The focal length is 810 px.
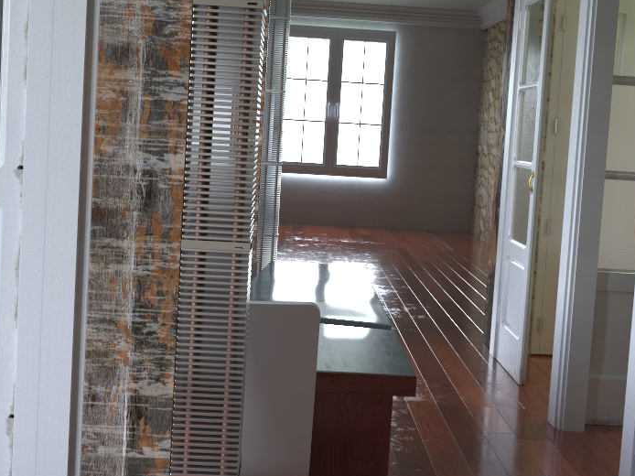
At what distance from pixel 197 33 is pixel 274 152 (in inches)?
122

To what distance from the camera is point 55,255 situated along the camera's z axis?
1.37 m

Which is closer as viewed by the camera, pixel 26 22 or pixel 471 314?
pixel 26 22

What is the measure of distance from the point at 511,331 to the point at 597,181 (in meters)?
1.27

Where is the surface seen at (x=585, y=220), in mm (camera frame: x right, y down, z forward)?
(1190, -80, 3592)

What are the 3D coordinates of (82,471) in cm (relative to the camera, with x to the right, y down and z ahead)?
(-40, 40, 141)

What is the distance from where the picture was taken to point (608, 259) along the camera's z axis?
3.73 m

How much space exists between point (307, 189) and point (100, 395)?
31.9ft

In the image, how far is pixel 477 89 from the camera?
431 inches

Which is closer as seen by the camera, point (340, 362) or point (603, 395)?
point (340, 362)

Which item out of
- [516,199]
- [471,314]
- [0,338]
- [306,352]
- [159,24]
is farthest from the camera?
[471,314]

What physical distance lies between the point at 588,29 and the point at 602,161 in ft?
1.92

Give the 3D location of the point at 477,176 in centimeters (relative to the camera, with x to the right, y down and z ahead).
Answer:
(217, -84, 1095)

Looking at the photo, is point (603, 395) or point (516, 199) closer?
point (603, 395)

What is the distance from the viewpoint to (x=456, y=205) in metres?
11.1

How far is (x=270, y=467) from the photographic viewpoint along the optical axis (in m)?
1.88

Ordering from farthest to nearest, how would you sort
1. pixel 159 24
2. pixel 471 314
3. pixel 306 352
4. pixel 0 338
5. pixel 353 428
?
pixel 471 314 > pixel 353 428 > pixel 306 352 > pixel 0 338 > pixel 159 24

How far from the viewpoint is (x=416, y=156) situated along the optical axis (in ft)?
36.2

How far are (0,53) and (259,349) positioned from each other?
80 cm

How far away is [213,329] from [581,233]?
103 inches

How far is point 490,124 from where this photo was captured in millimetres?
10304

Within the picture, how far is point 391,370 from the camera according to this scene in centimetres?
220

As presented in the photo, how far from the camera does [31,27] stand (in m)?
1.32
